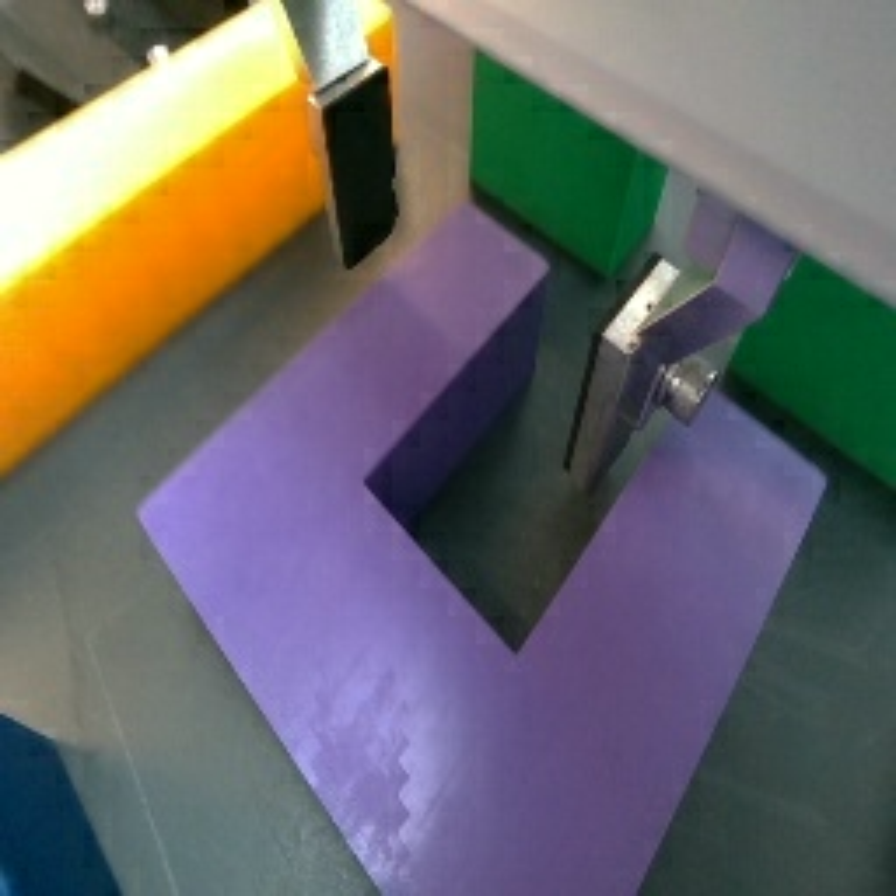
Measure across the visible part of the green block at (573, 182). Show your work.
Actual span ≈ 6.6 cm
Edges: (472, 117), (649, 230)
Span in the image = √((649 − 472)² + (230 − 117)²) = 210 px
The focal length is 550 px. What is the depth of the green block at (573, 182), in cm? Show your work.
Depth = focal length × actual span / span in the image = 550 × 6.6 / 210 = 17.3 cm
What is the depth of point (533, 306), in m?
0.139
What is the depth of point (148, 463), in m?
0.149
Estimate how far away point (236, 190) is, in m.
0.165
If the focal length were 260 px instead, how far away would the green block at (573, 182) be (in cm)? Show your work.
Depth = focal length × actual span / span in the image = 260 × 6.6 / 210 = 8.2 cm
